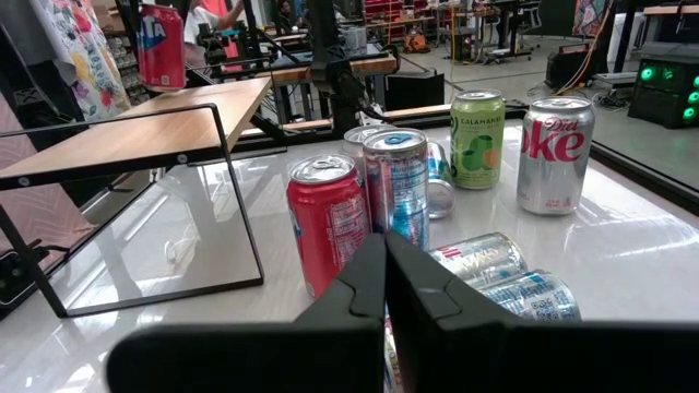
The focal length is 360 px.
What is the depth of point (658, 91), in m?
2.806
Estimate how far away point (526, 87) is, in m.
2.775
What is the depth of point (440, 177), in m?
0.420
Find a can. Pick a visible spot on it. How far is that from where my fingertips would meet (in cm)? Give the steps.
Where the fingertips would meet: pixel (383, 257), depth: about 10.9 cm
Can: pixel (162, 44), depth: about 52.9 cm
Forward = object depth - fingertip depth = 52.9 - 10.9 = 42.0 cm
Right of the fingertips: about -29.3 cm
Down from the fingertips: about -24.9 cm
Distance = sqrt(forward^2 + right^2 + down^2) = sqrt(42.0^2 + (-29.3)^2 + (-24.9)^2) = 56.9 cm
